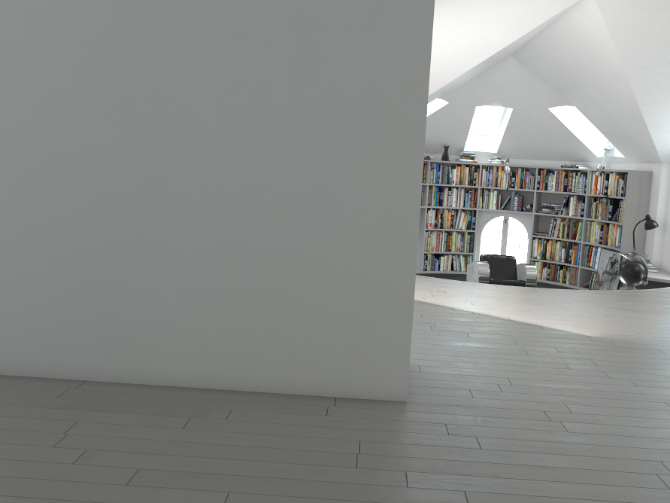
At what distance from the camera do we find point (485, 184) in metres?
11.3

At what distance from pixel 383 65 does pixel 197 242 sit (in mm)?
1279

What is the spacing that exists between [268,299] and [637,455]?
6.05ft

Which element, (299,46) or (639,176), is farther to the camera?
(639,176)

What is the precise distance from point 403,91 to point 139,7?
1353 millimetres

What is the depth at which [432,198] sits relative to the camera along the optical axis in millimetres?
11280

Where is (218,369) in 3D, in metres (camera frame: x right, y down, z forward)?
(-0.60, 0.60, 3.45)

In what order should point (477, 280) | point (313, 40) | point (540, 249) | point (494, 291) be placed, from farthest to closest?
point (540, 249) > point (477, 280) > point (494, 291) > point (313, 40)

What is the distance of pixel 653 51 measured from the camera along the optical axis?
6.67m

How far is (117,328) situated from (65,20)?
1.55 meters

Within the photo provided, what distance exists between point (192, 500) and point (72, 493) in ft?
1.36

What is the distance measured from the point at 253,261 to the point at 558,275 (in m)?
8.62

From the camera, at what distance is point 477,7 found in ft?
20.4

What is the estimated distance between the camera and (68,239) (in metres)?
3.41

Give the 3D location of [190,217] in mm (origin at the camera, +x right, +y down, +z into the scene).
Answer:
(-724, -169, 3362)

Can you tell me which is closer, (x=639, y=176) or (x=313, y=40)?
(x=313, y=40)

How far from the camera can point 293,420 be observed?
10.2 ft

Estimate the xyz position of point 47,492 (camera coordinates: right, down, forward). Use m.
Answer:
(-0.99, 0.83, 2.35)

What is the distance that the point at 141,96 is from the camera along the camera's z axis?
330 centimetres

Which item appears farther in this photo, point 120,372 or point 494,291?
point 494,291

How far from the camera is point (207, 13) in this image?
3.23m

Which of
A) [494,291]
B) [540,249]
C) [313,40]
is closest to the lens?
[313,40]

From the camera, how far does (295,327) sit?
11.2 feet
